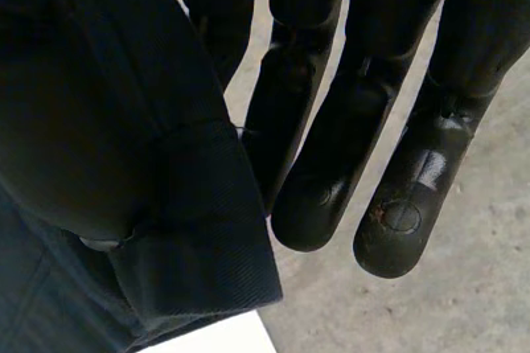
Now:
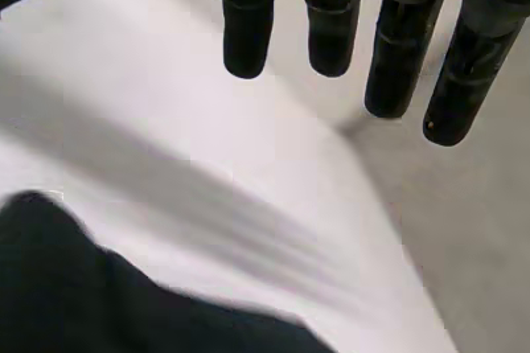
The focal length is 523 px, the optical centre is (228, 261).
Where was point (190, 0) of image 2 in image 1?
out of view
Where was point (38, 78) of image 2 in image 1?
out of view
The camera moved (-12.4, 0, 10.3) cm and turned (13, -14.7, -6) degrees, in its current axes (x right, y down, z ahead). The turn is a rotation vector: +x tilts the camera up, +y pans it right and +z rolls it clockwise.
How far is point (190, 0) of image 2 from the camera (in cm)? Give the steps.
In image 1: out of view, so can't triangulate
Depth by eye: about 65.5 cm
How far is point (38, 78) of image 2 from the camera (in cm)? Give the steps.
In image 1: out of view, so can't triangulate
Depth by eye: about 34.4 cm
